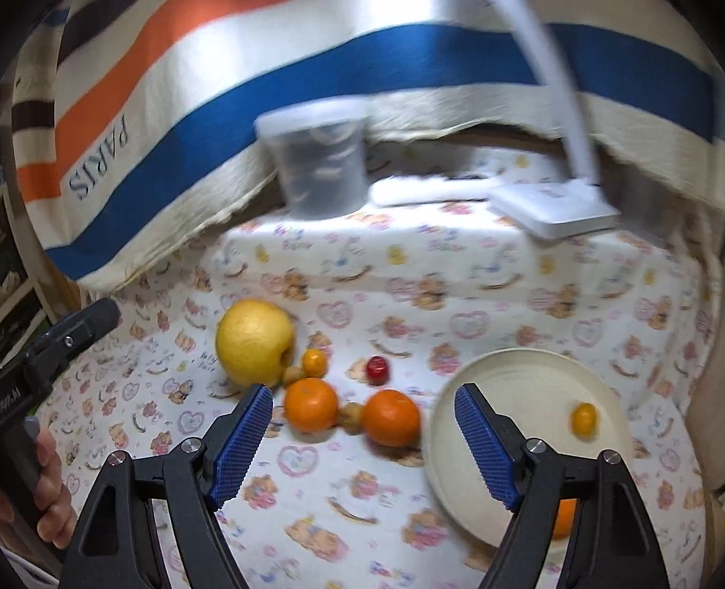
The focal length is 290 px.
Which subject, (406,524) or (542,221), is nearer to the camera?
(406,524)

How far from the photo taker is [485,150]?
0.272 m

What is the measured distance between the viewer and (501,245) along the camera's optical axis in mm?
214

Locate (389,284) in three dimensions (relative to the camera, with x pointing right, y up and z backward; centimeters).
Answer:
(2.4, 0.9, -25.7)

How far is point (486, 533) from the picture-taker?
0.129m

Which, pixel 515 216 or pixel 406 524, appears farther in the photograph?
pixel 515 216

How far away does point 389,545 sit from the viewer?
0.477 feet

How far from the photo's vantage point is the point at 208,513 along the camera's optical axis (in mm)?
45

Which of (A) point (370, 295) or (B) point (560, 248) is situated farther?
(A) point (370, 295)

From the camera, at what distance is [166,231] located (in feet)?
0.796

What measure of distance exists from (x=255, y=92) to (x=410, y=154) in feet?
0.601

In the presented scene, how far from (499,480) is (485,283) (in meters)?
0.193

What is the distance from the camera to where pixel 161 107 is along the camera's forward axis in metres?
0.174

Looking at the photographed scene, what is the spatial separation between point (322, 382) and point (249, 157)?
22.2 centimetres

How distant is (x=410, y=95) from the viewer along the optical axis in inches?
7.87

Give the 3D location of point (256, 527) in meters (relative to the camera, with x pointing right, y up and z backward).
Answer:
(-0.084, -0.180, -0.158)

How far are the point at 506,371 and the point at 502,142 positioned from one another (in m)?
0.249

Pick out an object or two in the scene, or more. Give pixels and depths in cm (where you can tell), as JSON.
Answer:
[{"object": "small orange fruit", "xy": [315, 363], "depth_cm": 28.0}, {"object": "big yellow fruit", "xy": [255, 341], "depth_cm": 23.9}, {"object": "small yellow-orange fruit", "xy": [583, 418], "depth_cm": 17.9}, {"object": "white desk lamp", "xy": [554, 209], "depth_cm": 19.0}, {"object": "cream plate", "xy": [515, 369], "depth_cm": 25.0}, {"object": "lidded clear tub", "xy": [320, 162]}]
